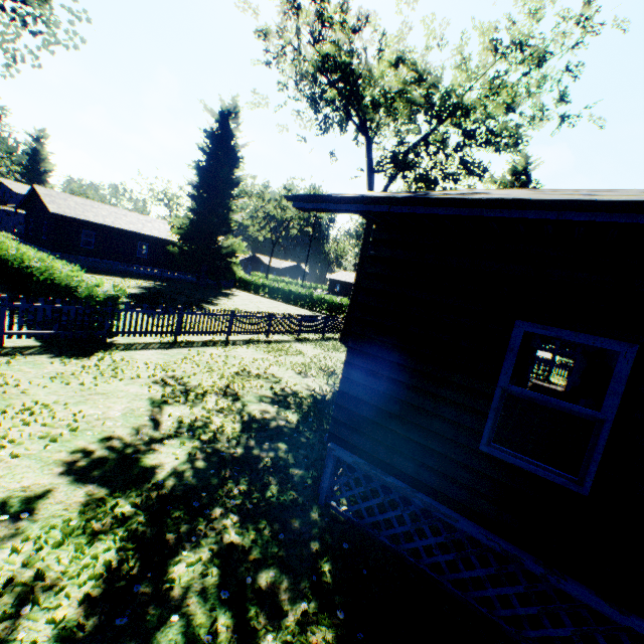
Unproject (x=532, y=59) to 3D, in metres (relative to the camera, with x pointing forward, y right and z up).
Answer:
(16.23, 10.63, 13.22)

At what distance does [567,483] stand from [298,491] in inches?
149

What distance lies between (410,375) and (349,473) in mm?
1924

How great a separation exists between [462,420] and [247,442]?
4375 mm

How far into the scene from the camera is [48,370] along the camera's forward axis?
312 inches

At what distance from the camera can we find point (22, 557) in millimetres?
3441

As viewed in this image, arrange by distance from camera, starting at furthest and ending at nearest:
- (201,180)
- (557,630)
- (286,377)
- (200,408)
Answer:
(201,180), (286,377), (200,408), (557,630)

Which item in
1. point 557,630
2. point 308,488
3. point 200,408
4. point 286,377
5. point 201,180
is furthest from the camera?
point 201,180

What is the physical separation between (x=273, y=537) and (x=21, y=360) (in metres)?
8.19

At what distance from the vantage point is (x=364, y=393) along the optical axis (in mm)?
4789

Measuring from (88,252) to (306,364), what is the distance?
29.3m

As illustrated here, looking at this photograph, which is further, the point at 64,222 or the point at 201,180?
the point at 201,180

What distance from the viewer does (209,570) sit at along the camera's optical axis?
374 centimetres

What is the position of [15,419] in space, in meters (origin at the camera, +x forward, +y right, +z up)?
(5.77, -5.49, -1.74)

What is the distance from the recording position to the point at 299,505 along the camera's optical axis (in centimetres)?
510

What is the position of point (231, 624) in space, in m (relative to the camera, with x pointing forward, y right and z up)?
(3.23, -0.90, -3.03)

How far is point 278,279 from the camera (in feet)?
244

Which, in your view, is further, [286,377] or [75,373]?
[286,377]

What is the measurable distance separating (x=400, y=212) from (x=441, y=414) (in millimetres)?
2557

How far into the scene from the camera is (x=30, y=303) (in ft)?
30.0

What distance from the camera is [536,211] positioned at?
8.34 feet

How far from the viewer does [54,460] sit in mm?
4961
